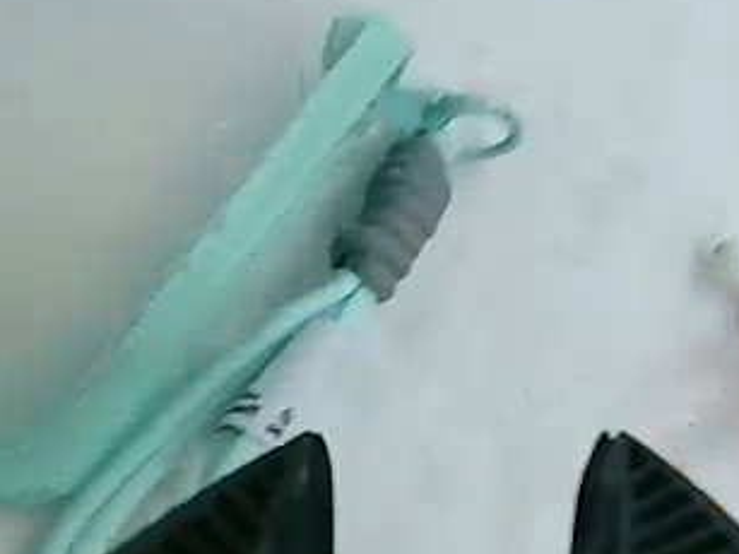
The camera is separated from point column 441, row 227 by 25 centimeters.
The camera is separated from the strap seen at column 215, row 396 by 22 centimeters.
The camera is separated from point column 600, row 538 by 12 centimeters.
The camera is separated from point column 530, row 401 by 25 centimeters.
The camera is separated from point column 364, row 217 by 24 centimeters.
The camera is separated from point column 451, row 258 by 25 centimeters.
